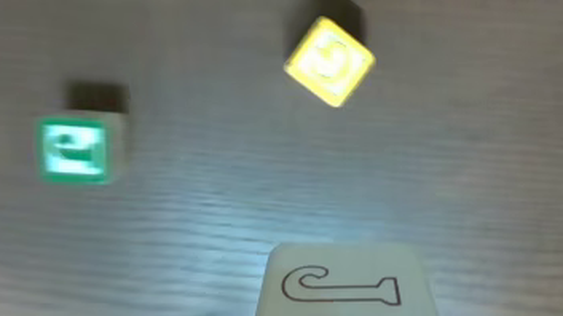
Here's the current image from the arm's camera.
To grasp the yellow-faced cube near column 330, row 61, what opening width is needed?
31 mm
Report the depth value at the green-faced cube near column 80, row 139.
237 mm
At what distance from the camera does the yellow-faced cube near column 330, row 61 appear?
238 mm
